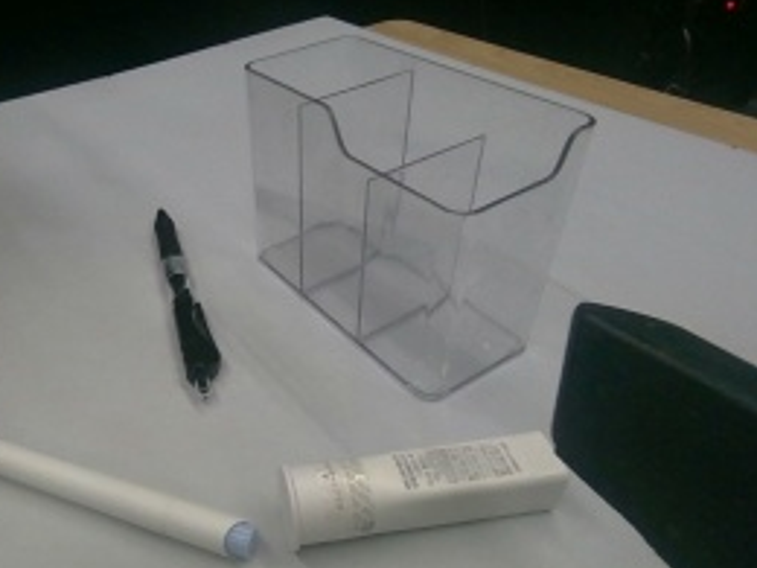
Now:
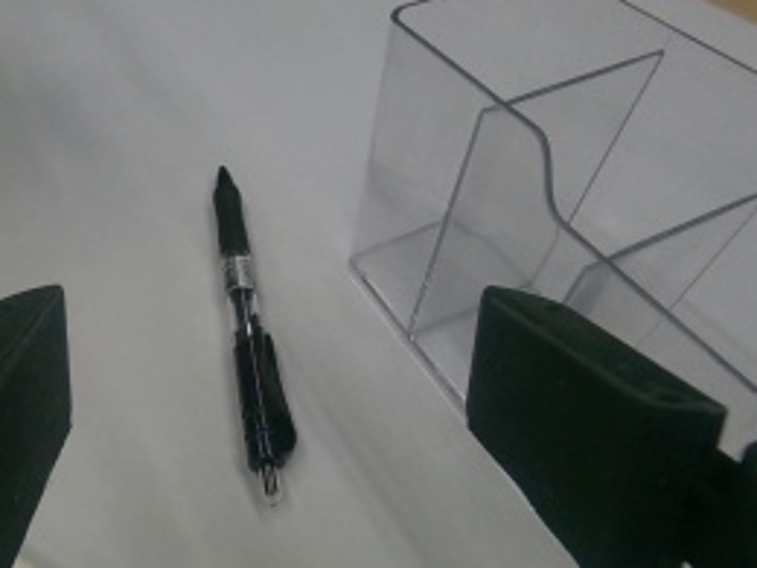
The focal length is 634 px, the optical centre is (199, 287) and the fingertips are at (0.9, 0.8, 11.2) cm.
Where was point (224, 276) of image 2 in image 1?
[165, 272]
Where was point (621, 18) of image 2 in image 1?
[388, 56]
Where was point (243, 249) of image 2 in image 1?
[177, 252]
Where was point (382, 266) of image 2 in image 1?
[279, 254]
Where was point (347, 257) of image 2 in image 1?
[256, 255]
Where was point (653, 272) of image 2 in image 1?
[428, 186]
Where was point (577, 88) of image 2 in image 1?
[364, 91]
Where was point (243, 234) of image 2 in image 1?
[177, 244]
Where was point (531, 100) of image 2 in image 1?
[333, 97]
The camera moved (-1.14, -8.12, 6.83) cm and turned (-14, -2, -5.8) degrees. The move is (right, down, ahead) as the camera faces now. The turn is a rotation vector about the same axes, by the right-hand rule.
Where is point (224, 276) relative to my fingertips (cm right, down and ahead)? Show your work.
Match in image 1: (165, 272)
Lens distortion: small
Corrected for the turn = (165, 272) rotated by (14, 2, 5.8) degrees = (196, 111)
Parallax in y = 111 − 276 = -165 px
Pixels from centre = 111 − 287 = -176 px
Depth = (focal length × move down − pixels from centre × move ahead) / parallax = (634 × (-8.12) − (-176) × 6.83) / (-165) = (-5148.08 − (-1202.08)) / (-165) = -3946 / (-165) = 23.9 cm
Right of the camera = (x − centre x) × depth / focal length = (224 − 199) × 23.9 / 634 = 0.9 cm
Down from the camera = (y − centre y) × depth / focal length = (276 − 287) × 23.9 / 634 = -0.4 cm
From the fingertips = (right, down, depth) − fingertips = (0.9, -0.4, 23.9) − (0.9, 0.8, 11.2) = (0.0, -1.2, 12.7) cm
Between the fingers? no
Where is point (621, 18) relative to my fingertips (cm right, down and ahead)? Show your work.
Match in image 1: (388, 56)
Lens distortion: small
Corrected for the turn = (388, 56) rotated by (14, 2, 5.8) degrees = (473, -119)
Parallax in x = 473 − 621 = -148 px
Pixels from centre = 473 − 199 = 274 px
Depth = (focal length × move right − pixels from centre × move ahead) / parallax = (634 × (-1.14) − 274 × 6.83) / (-148) = (-722.76 − 1871.42) / (-148) = -2594.18 / (-148) = 17.5 cm
Right of the camera ≈ 11.8 cm
Down from the camera ≈ -7.5 cm
From the fingertips = (right, down, depth) − fingertips = (11.8, -7.5, 17.5) − (0.9, 0.8, 11.2) = (10.9, -8.3, 6.3) cm
Between the fingers? no
